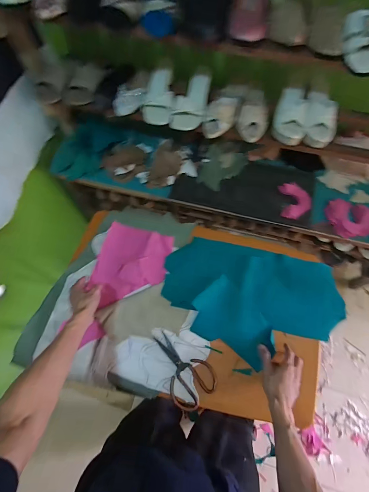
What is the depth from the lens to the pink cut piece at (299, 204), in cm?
92.6
